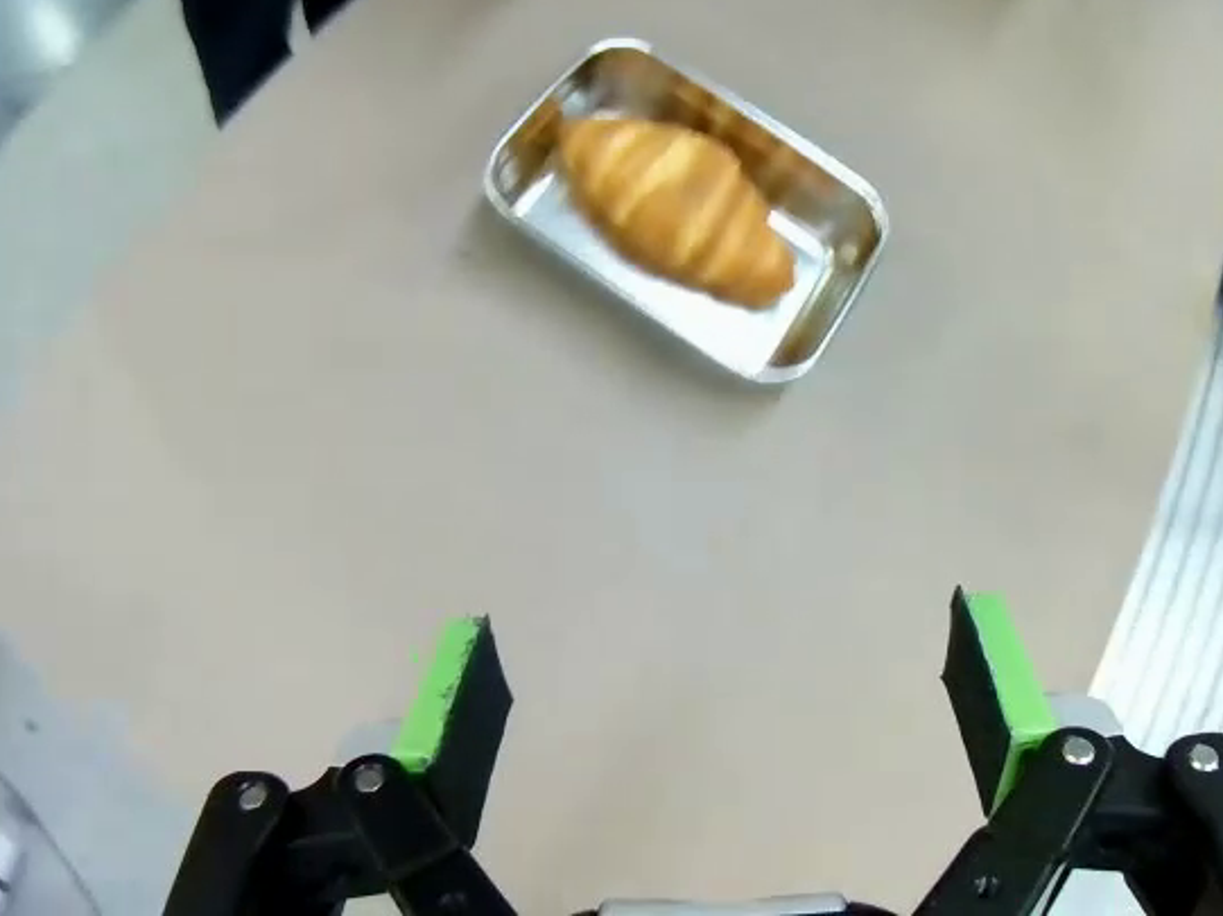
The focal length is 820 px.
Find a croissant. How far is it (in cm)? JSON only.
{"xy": [670, 197], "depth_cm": 40.3}
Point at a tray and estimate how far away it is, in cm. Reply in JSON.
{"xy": [830, 215], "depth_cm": 43.5}
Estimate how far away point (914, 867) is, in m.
0.373
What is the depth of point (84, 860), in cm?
28.7
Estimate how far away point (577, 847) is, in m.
0.343
